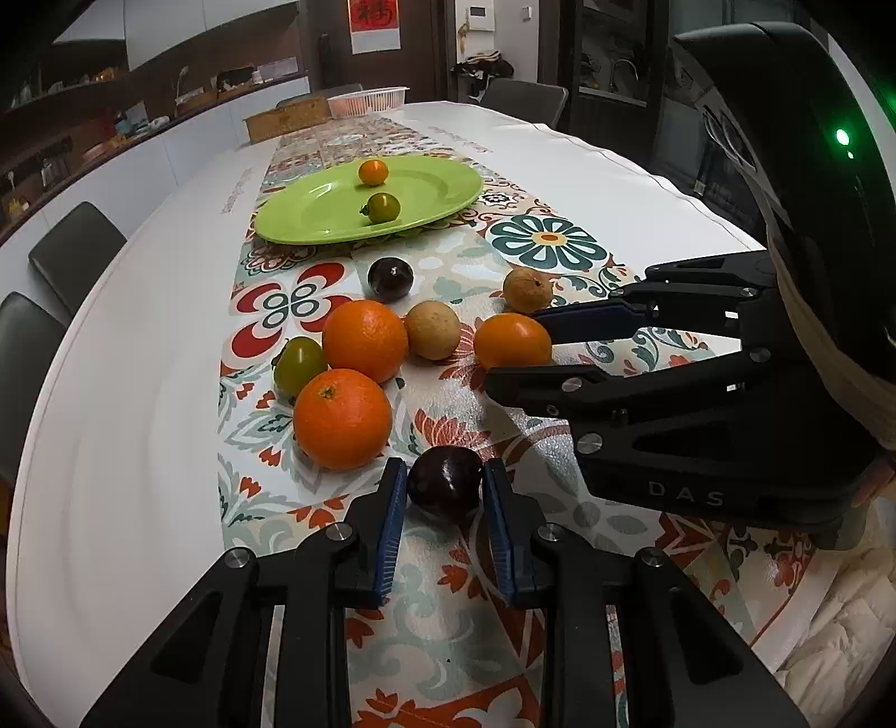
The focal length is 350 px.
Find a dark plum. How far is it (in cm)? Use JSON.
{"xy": [444, 490], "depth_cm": 11.0}
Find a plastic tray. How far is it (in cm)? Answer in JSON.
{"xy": [367, 102], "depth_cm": 77.4}
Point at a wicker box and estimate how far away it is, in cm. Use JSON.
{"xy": [286, 119], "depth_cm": 73.4}
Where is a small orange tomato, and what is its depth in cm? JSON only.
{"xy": [374, 171], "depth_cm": 30.4}
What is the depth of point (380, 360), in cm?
14.5
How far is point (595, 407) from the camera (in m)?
0.093
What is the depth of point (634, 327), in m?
0.129
